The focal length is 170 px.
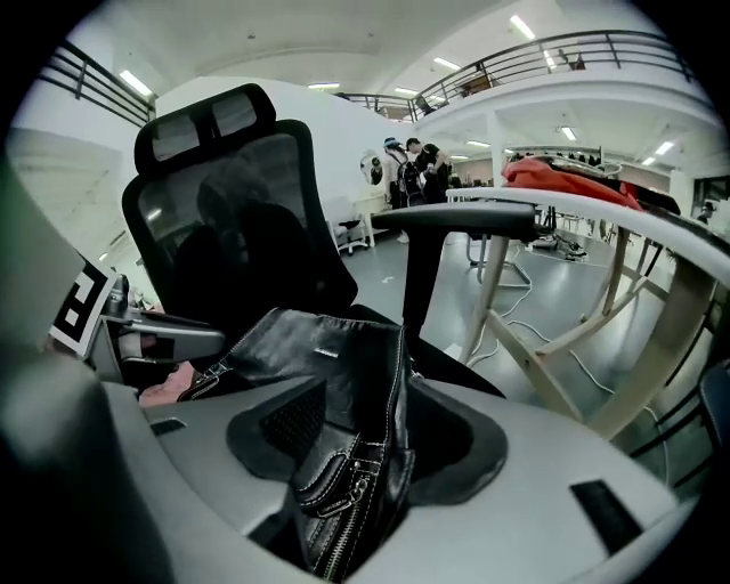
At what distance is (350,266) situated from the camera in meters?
2.062

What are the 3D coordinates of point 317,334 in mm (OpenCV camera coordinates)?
(-74, 64, 251)

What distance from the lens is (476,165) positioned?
3.301 metres

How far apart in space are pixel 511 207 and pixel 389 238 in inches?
108.29

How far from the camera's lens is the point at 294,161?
354 mm

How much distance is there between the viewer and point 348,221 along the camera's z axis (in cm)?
233.8

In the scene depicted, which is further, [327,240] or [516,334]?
[327,240]

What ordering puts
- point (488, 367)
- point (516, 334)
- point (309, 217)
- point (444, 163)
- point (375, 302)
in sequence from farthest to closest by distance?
1. point (444, 163)
2. point (375, 302)
3. point (488, 367)
4. point (309, 217)
5. point (516, 334)

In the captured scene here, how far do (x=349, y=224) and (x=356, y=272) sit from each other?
0.874 meters

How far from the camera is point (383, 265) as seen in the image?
1.910m

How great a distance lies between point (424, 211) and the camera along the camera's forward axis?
19.6 centimetres

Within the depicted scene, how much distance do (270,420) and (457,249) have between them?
224.7cm

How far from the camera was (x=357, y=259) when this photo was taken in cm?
220.7

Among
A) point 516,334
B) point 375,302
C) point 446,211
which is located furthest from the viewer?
point 375,302

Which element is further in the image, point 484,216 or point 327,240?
point 327,240

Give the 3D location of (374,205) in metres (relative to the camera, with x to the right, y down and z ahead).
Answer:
(0.124, -1.321, 2.464)

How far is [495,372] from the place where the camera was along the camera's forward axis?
25.54 inches

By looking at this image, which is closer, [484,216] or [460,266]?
[484,216]

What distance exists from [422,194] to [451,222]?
2.318 meters

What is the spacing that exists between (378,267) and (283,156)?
1.588m

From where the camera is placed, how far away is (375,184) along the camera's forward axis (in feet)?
8.186

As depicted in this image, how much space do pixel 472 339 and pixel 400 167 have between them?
2.254m

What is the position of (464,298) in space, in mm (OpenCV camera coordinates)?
(711, 41, 1152)
